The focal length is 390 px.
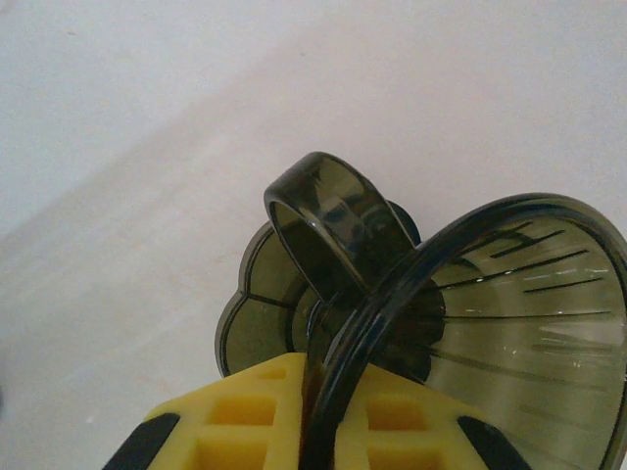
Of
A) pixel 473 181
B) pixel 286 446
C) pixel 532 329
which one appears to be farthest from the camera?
pixel 473 181

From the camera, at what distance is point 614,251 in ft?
0.334

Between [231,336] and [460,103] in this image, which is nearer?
[231,336]

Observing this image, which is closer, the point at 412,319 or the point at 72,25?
the point at 412,319

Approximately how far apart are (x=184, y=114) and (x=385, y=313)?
17.1 cm

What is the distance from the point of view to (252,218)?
19.1cm

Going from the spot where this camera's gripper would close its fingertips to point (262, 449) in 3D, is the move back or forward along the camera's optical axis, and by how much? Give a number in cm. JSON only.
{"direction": "back", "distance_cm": 3.6}

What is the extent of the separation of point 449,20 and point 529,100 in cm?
5.8

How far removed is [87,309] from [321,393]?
17.0 centimetres

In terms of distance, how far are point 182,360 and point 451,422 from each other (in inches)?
6.05

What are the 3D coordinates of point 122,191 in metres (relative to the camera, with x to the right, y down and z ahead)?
(-0.096, -0.022, 0.194)

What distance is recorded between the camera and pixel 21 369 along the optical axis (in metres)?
0.188

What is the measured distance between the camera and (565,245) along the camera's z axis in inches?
4.11

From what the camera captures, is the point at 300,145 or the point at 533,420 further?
the point at 300,145

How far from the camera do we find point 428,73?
0.641 ft

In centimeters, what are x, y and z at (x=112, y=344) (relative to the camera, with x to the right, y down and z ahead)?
(-9.8, 5.4, 18.7)

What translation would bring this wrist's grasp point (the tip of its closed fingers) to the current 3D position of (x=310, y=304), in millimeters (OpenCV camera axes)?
(-2, -9, 43)

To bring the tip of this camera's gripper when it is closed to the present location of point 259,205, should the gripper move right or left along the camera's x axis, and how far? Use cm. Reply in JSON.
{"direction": "left", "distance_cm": 2.7}

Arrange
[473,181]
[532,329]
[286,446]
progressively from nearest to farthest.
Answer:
[286,446] < [532,329] < [473,181]

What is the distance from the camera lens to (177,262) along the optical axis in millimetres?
190

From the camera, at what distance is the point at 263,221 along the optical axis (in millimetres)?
191

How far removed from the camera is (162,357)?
0.186m

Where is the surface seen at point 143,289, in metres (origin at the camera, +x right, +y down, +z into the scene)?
(-0.083, 0.027, 0.189)

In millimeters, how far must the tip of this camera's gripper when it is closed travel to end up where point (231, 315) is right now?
43

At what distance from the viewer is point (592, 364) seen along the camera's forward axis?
0.387 feet

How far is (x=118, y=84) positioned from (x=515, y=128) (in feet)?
0.674

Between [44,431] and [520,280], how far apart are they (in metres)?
0.220
